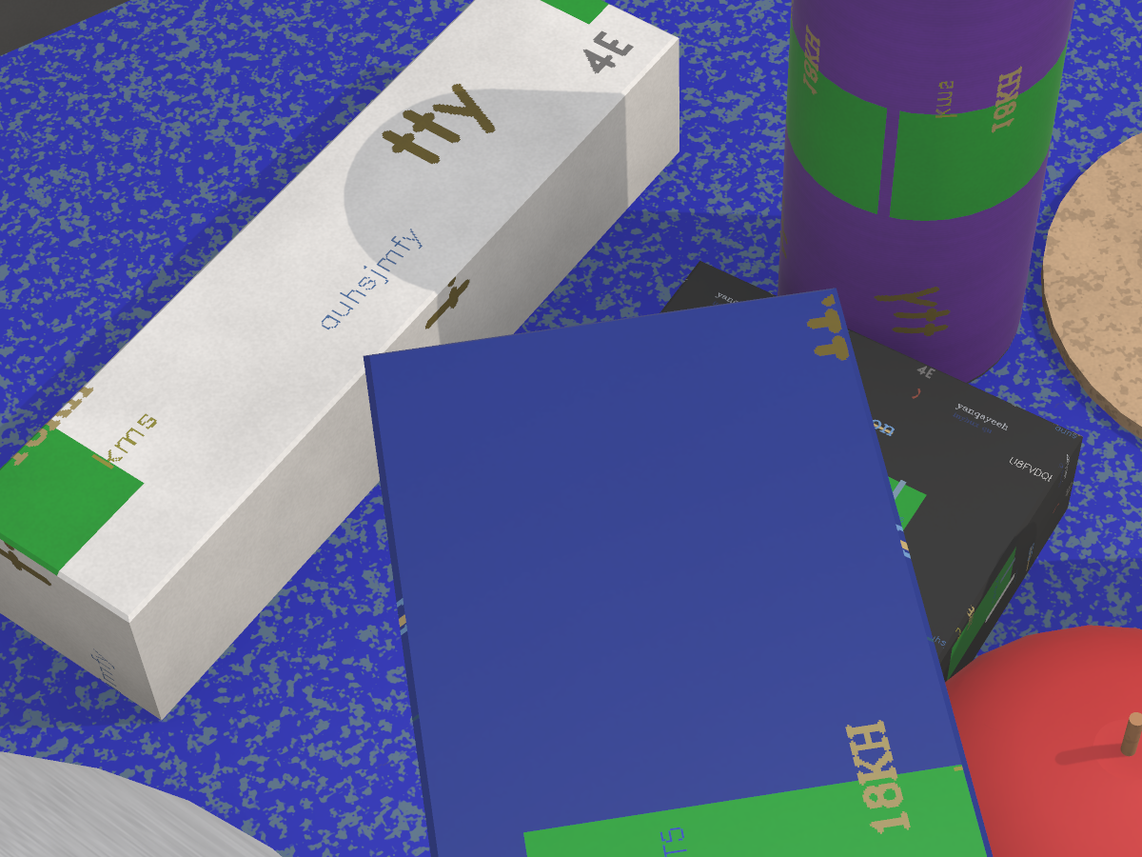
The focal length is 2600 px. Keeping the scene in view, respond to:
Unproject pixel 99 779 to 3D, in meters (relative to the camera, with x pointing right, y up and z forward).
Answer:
(-0.090, -0.067, 0.495)

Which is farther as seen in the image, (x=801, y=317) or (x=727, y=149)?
(x=727, y=149)

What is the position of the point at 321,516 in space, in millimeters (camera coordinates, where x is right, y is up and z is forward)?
(-51, -18, 534)

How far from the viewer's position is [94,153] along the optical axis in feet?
1.995

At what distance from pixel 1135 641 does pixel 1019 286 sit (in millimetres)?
118

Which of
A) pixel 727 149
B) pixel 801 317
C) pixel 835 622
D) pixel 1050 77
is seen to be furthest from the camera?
pixel 727 149

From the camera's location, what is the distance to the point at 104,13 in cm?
63.5

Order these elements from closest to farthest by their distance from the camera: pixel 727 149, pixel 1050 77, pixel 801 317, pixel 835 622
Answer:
pixel 835 622
pixel 801 317
pixel 1050 77
pixel 727 149

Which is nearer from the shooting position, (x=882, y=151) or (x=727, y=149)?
(x=882, y=151)

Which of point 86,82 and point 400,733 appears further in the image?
point 86,82

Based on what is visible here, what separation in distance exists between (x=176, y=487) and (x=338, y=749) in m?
0.061

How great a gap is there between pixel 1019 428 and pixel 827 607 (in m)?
0.237

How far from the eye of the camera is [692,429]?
30.6 centimetres

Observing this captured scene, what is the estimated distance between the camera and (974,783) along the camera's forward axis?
1.413ft

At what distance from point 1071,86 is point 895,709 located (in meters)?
0.354

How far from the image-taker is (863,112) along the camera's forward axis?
487 mm

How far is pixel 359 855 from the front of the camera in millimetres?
500

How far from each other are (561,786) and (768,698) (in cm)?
2.5

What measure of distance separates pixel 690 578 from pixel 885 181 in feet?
0.721

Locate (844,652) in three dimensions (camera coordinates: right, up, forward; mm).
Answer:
(30, -25, 288)

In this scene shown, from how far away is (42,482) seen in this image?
0.506m

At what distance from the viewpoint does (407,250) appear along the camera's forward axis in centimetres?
53.7

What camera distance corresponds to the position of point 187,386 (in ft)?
1.702
